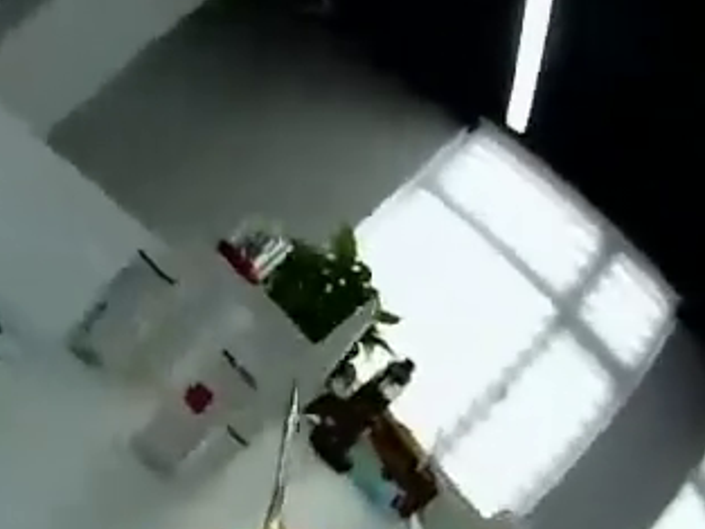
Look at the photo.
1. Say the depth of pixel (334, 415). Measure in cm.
92.0 centimeters
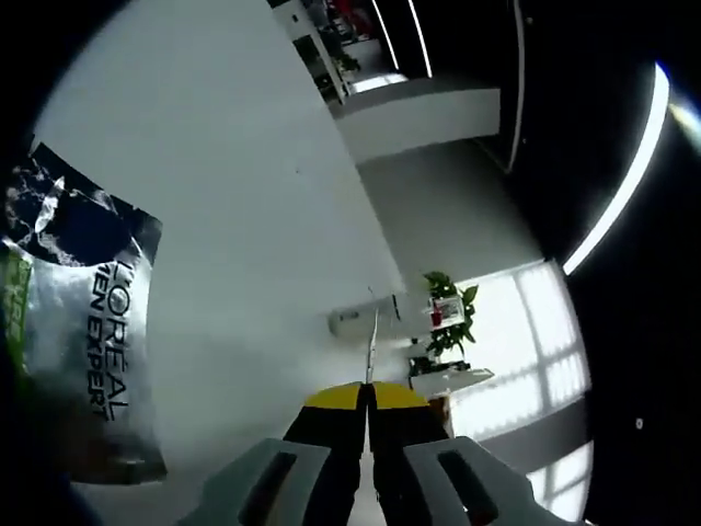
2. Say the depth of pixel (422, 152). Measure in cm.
321.7 centimeters
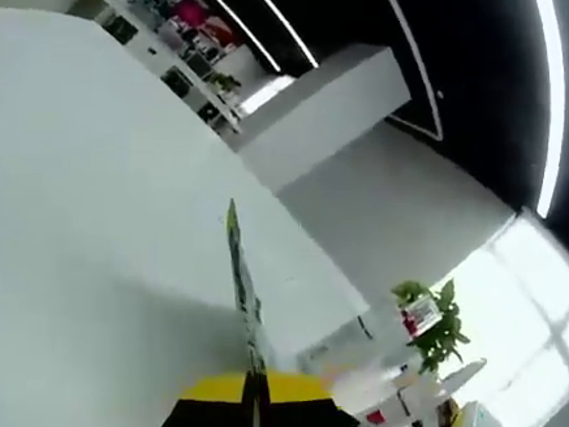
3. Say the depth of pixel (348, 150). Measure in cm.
382.7 centimeters
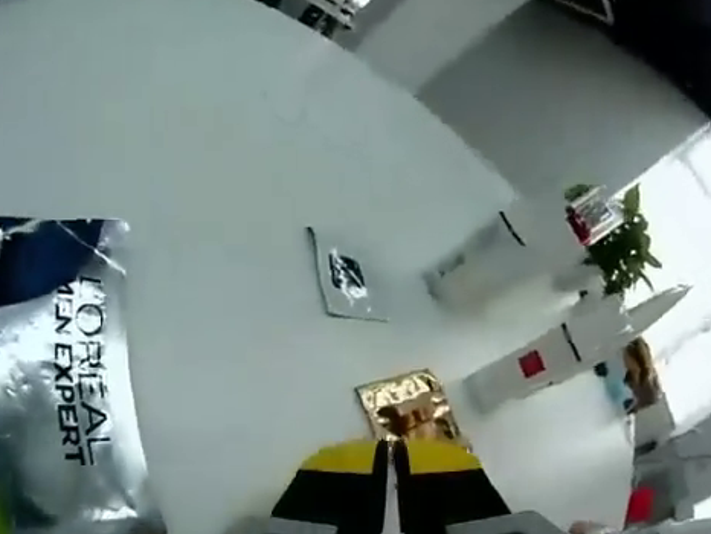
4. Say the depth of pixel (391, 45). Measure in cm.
207.0 centimeters
